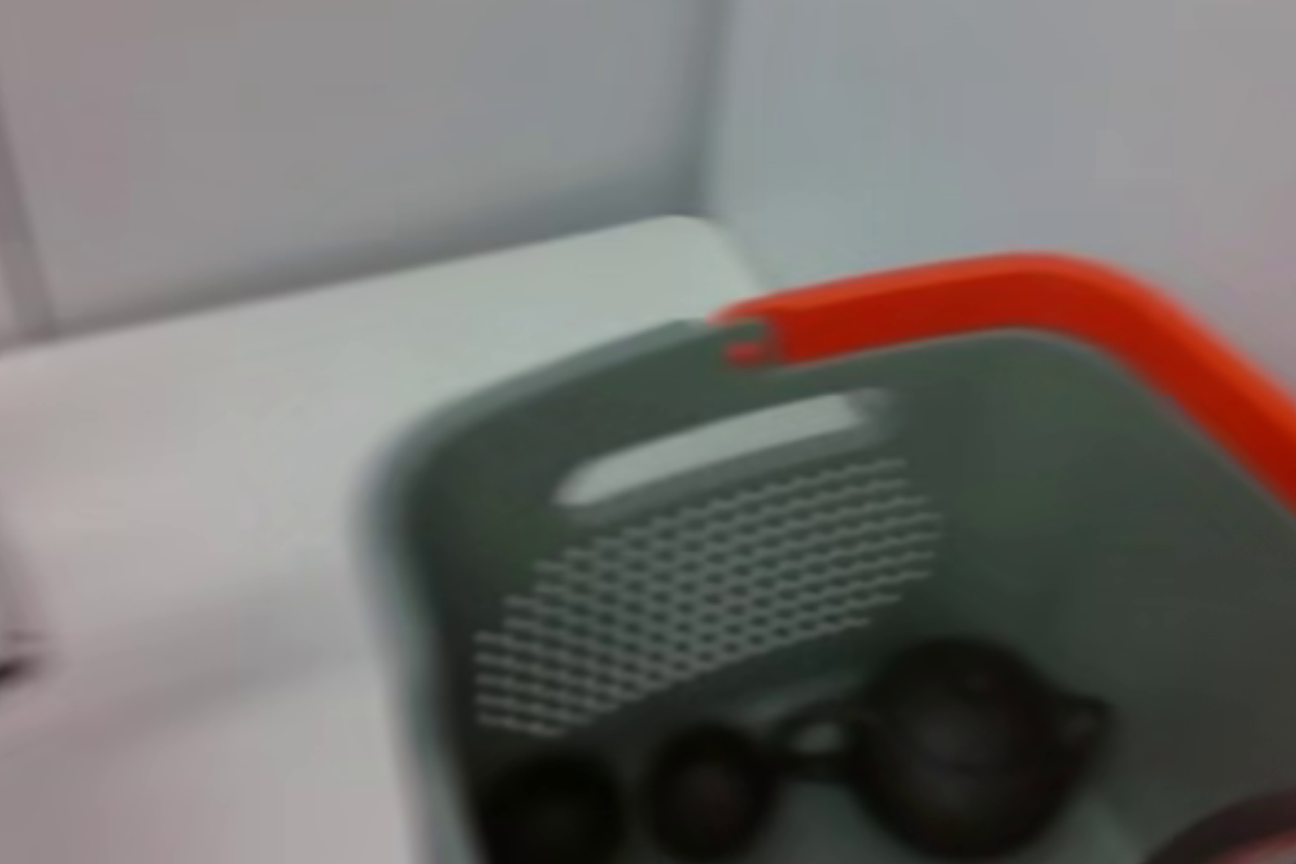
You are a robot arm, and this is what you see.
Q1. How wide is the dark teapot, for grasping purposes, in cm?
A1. 7.8

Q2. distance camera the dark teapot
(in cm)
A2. 49.6

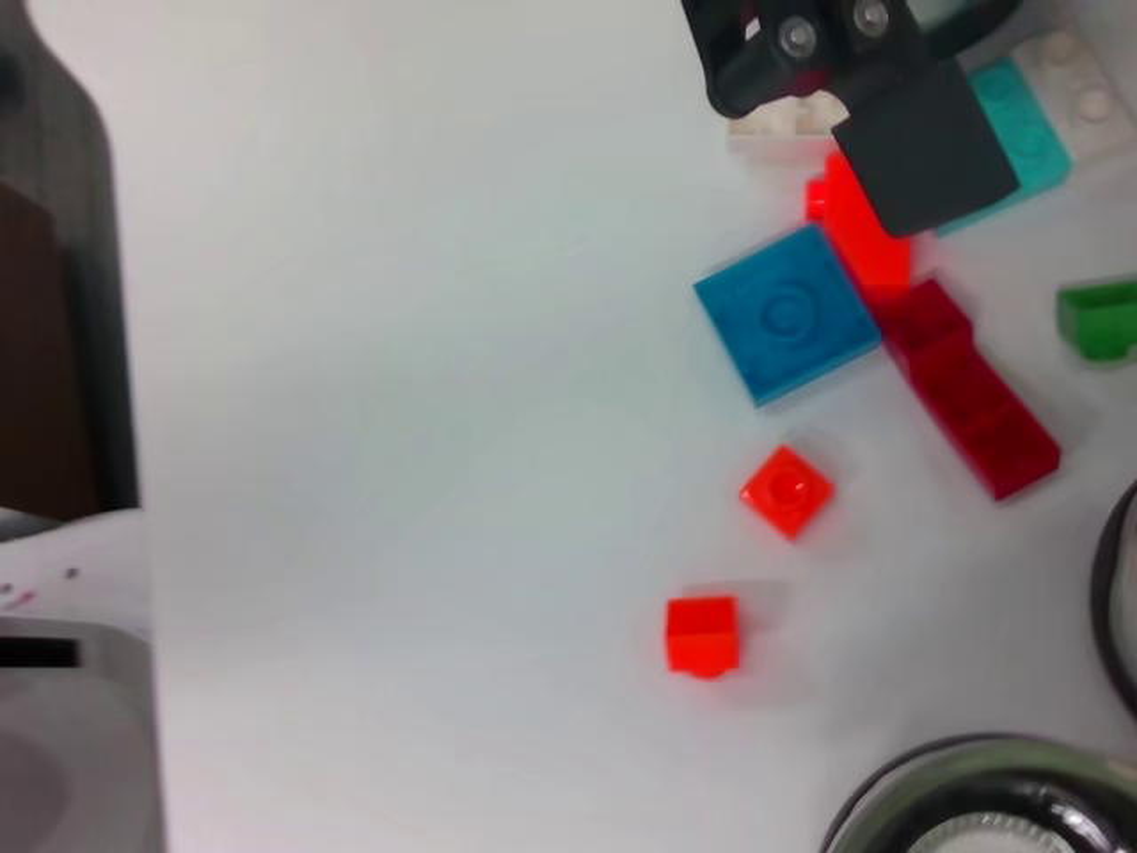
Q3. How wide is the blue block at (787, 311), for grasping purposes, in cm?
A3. 3.2

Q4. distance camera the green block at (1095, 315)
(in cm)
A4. 23.2

